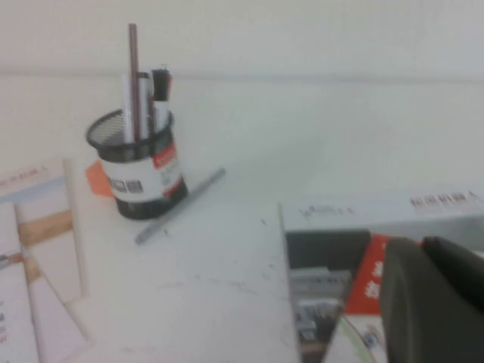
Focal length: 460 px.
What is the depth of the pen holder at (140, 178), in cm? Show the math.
Physical span: about 7.9 cm
Edges: (104, 170), (176, 155)
Apparent span = sqrt((176 - 104)^2 + (170 - 155)^2) = 74 px
Distance = focal length * physical span / apparent span = 460 * 7.9 / 74 = 49.1 cm
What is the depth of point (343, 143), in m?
0.59
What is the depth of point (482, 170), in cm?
49.9
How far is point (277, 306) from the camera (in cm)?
38.7
